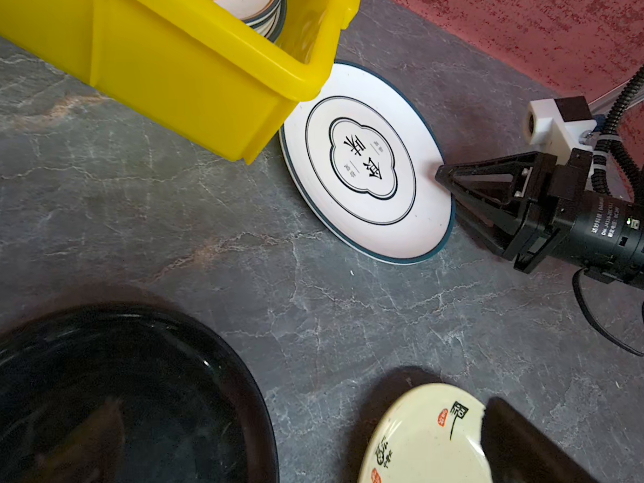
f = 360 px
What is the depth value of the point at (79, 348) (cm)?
Approximately 15.8 cm
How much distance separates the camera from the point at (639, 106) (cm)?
Approximately 70.5 cm
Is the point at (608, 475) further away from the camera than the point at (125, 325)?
Yes
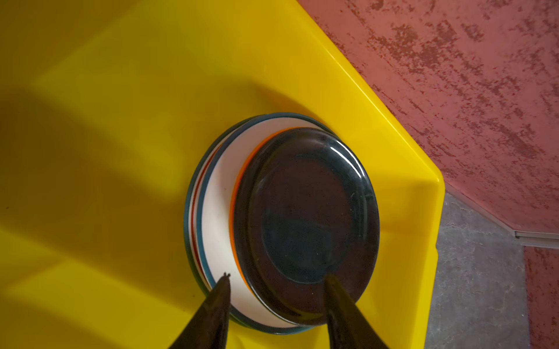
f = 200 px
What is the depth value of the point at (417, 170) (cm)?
Approximately 21.8 cm
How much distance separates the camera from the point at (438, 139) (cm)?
Approximately 32.8 cm
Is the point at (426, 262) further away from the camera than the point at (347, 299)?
Yes
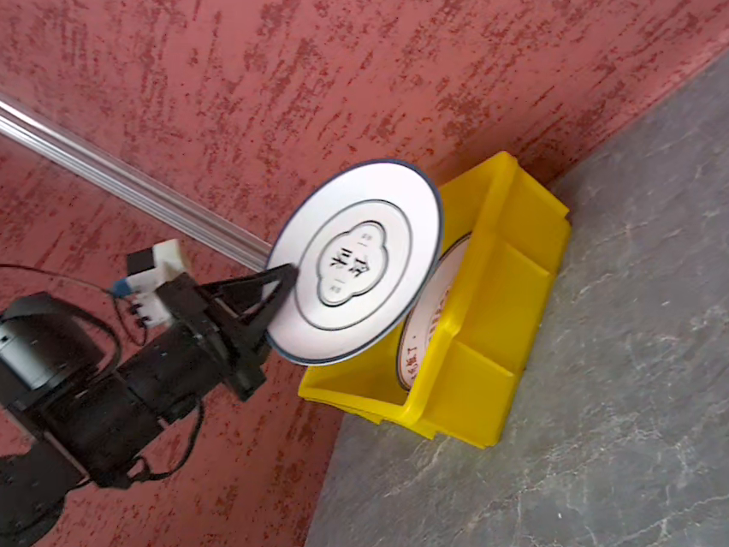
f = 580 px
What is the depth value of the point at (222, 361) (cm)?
Approximately 46.8 cm
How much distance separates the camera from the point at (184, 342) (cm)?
Approximately 46.9 cm
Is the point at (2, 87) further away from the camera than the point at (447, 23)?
Yes
